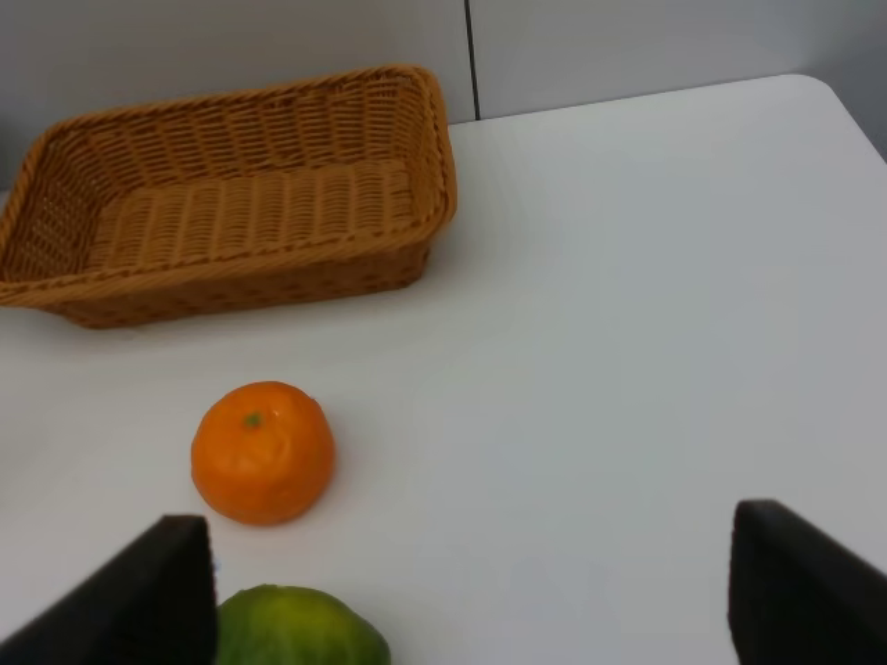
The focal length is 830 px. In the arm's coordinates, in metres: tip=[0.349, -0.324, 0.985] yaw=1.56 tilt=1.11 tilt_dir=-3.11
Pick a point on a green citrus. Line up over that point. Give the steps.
Green citrus: pixel (300, 626)
Going straight down, the gripper lands: below the image
Error right in the image: about -0.078 m
Error up in the image: about 0.074 m
Image right, in the arm's axes = (cos(yaw), sin(yaw)) = (cos(1.56), sin(1.56)) = (0.011, 1.000)
Image up, in the arm's axes = (-sin(yaw), cos(yaw)) = (-1.000, 0.011)
Move = error right * image right + error up * image up = -0.078 * (0.011, 1.000) + 0.074 * (-1.000, 0.011) = (-0.075, -0.077) m
Goal = tip + move = (0.349, -0.324) + (-0.075, -0.077) = (0.274, -0.401) m
Length of the move = sqrt((-0.075)^2 + (-0.077)^2) = 0.107 m
Lined up to begin with (within 0.02 m)? 0.107 >= 0.02, so no
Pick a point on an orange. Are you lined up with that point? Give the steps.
Orange: pixel (262, 453)
Going straight down, the gripper lands: below the image
Error right in the image: about -0.113 m
Error up in the image: about 0.171 m
Image right, in the arm's axes = (cos(yaw), sin(yaw)) = (cos(1.56), sin(1.56)) = (0.011, 1.000)
Image up, in the arm's axes = (-sin(yaw), cos(yaw)) = (-1.000, 0.011)
Move = error right * image right + error up * image up = -0.113 * (0.011, 1.000) + 0.171 * (-1.000, 0.011) = (-0.172, -0.111) m
Goal = tip + move = (0.349, -0.324) + (-0.172, -0.111) = (0.177, -0.435) m
Length of the move = sqrt((-0.172)^2 + (-0.111)^2) = 0.205 m
Lined up (within 0.02 m)? 0.205 >= 0.02, so no
